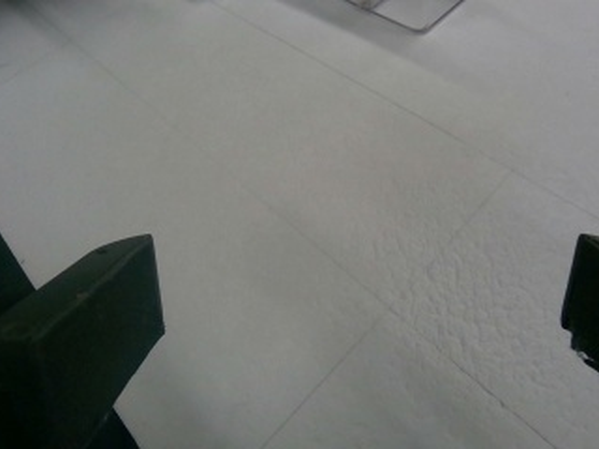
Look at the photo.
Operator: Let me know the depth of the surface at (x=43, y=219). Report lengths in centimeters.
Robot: roughly 22.8 centimeters
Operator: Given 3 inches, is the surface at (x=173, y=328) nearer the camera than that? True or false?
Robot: false
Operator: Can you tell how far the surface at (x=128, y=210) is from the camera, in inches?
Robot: roughly 8.7 inches
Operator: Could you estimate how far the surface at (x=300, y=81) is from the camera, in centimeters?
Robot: roughly 24.6 centimeters
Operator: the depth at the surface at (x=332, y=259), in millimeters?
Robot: roughly 187 millimeters
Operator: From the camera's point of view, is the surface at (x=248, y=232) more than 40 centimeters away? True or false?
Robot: false
